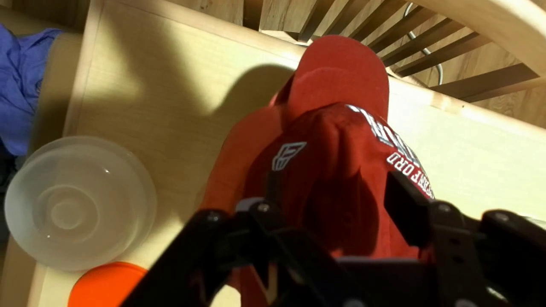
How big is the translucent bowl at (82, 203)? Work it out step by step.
Actual span ≈ 18.5 cm
Edge pixels: (52, 142), (106, 262)
Span in the image = sqrt((106 - 52)^2 + (262 - 142)^2) = 132 px
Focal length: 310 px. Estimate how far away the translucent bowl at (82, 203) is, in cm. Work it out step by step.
Distance = focal length * actual span / span in the image = 310 * 18.5 / 132 = 43.4 cm
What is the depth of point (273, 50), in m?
0.46
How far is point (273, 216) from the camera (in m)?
0.12
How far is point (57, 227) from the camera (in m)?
0.42
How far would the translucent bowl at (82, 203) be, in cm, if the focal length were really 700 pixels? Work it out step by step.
Distance = focal length * actual span / span in the image = 700 * 18.5 / 132 = 98.1 cm
